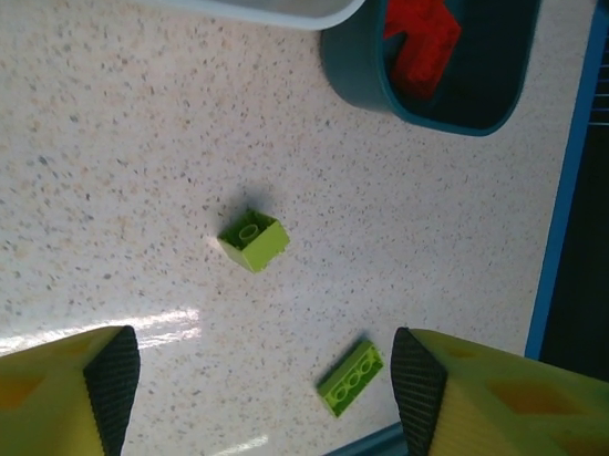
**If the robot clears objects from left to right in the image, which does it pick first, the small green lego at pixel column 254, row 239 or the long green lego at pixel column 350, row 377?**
the small green lego

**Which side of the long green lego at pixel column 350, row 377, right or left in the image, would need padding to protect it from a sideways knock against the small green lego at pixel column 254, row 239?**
left

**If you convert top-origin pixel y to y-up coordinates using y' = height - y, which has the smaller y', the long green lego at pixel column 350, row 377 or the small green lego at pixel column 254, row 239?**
the long green lego

